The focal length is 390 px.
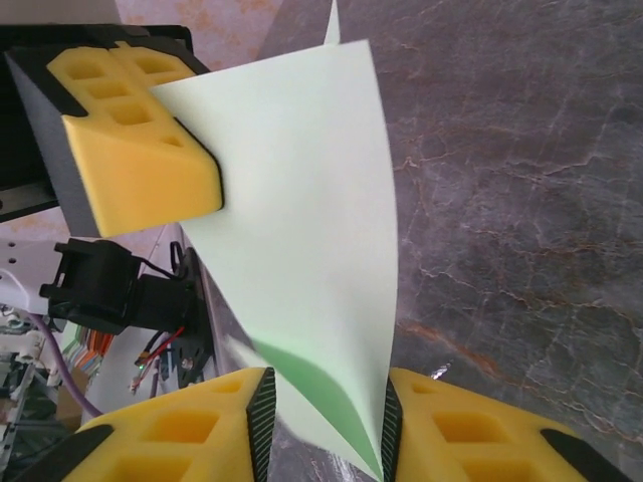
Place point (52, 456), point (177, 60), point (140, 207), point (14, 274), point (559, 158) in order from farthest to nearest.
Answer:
point (14, 274), point (559, 158), point (177, 60), point (140, 207), point (52, 456)

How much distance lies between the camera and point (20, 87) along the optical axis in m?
0.109

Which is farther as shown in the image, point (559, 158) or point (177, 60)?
point (559, 158)

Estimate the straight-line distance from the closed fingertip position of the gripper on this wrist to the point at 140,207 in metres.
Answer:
0.067

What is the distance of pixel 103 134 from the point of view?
9.5 cm

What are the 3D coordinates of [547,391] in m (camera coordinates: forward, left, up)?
(0.145, -0.083, -0.057)

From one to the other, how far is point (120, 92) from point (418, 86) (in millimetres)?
199

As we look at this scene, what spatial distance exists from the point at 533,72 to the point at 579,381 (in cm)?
14.2

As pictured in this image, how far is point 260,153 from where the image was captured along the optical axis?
91 mm

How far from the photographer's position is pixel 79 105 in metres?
0.100

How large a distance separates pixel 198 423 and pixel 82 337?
0.910 m

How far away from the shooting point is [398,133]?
0.859ft

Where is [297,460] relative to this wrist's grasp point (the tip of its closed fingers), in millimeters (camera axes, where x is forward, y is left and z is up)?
(153, 18, -106)

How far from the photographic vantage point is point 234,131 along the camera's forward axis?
9.5 cm

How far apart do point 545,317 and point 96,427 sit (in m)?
0.153

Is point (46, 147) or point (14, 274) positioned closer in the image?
point (46, 147)

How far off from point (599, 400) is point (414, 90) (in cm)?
20.4

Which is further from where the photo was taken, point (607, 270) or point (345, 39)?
point (345, 39)

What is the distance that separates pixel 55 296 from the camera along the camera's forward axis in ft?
1.202

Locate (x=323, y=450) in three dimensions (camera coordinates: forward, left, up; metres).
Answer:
(0.232, 0.002, -0.126)

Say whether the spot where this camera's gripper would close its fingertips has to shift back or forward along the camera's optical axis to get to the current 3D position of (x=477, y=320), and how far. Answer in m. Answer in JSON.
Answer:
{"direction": "forward", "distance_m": 0.083}

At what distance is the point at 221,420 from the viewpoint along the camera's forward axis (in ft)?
0.216

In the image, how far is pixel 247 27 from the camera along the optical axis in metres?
0.613

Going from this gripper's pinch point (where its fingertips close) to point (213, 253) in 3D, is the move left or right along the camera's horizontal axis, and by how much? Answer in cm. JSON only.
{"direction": "left", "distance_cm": 3.6}

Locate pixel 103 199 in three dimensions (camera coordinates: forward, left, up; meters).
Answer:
(0.103, 0.059, 0.010)

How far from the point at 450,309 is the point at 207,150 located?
0.453 feet

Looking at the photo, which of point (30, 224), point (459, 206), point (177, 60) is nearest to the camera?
point (177, 60)
